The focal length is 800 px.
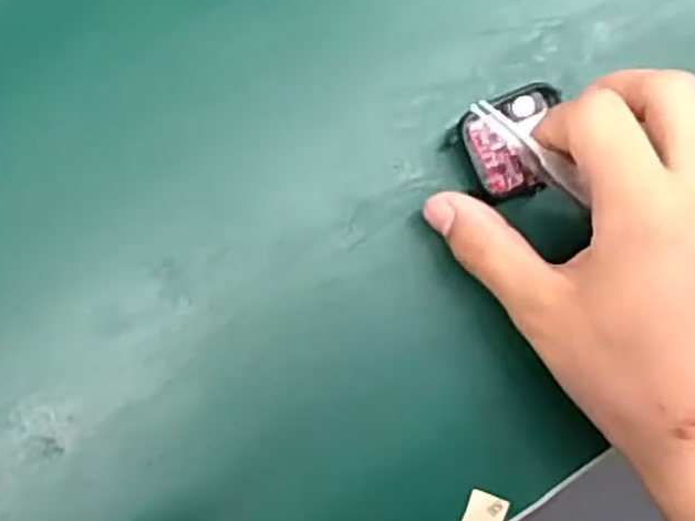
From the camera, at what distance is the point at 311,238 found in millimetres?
322

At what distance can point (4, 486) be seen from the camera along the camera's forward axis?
28.9 centimetres

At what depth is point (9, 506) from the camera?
28.9 cm

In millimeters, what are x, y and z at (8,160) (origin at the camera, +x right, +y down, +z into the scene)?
(-137, -41, 312)

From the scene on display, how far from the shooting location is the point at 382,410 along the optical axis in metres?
0.32

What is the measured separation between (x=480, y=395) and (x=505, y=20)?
0.15 meters

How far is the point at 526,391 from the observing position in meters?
0.33

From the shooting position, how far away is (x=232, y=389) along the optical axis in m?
0.31

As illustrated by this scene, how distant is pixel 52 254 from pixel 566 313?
0.20 m

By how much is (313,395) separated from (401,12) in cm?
16.3

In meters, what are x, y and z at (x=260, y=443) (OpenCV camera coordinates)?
(-0.035, 0.073, 0.312)

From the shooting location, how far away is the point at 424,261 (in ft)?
1.07

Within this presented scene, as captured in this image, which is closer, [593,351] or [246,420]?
[593,351]

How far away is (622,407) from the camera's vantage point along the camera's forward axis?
28.2cm

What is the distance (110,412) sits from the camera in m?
0.30

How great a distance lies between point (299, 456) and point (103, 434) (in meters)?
0.08

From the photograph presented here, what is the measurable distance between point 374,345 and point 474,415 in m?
0.05

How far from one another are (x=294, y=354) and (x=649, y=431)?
130 mm

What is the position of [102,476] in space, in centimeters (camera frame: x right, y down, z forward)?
(-9.6, 8.4, 29.8)

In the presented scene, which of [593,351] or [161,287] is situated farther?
[161,287]

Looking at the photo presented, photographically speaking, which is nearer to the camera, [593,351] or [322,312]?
[593,351]
